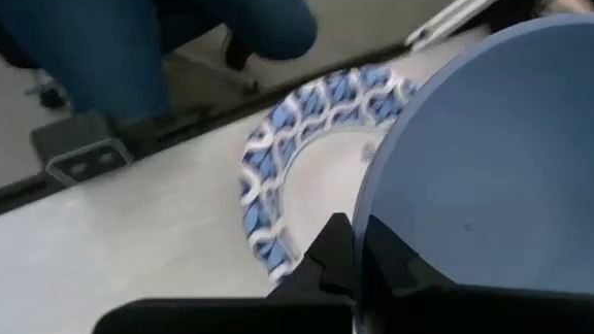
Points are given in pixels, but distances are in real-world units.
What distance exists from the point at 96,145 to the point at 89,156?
1.1 cm

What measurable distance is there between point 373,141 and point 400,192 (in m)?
0.158

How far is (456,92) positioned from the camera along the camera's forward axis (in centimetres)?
10.9

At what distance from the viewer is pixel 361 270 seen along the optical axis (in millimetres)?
80

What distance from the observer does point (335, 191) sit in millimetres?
254

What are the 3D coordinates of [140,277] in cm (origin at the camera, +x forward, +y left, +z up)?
(25.2, 11.6, -8.3)

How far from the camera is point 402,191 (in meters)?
0.116

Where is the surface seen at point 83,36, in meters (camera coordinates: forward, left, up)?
(0.466, 0.290, 0.177)

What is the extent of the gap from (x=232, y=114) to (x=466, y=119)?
0.218 metres

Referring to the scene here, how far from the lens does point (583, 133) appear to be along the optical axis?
0.397 feet

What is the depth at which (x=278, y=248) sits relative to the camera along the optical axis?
8.09 inches

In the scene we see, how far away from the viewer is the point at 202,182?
0.909 ft

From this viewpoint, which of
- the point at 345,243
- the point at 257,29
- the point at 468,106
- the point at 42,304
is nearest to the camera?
the point at 345,243

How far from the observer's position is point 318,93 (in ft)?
0.781

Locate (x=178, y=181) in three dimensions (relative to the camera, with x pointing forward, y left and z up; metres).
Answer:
(0.274, 0.095, -0.012)

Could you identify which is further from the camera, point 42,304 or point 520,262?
point 42,304

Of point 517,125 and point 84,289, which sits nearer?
point 517,125

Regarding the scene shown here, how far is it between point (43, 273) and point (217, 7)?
0.483 meters

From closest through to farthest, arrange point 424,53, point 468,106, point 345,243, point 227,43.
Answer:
1. point 345,243
2. point 468,106
3. point 424,53
4. point 227,43

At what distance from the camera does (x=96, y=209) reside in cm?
25.7

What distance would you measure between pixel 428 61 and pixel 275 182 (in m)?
0.231

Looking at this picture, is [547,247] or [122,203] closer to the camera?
[547,247]

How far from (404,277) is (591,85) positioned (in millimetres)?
109
